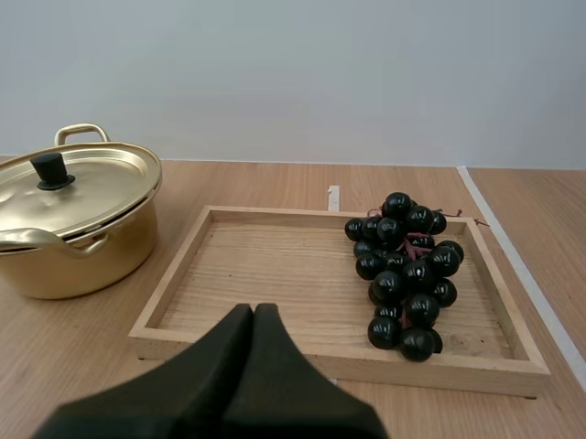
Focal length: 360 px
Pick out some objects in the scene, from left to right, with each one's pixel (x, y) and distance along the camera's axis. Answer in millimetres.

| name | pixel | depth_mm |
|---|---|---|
| gold pot lid | [68, 190] | 290 |
| gold pot | [78, 217] | 265 |
| wooden tray | [302, 262] | 311 |
| black grape bunch | [396, 250] | 276 |

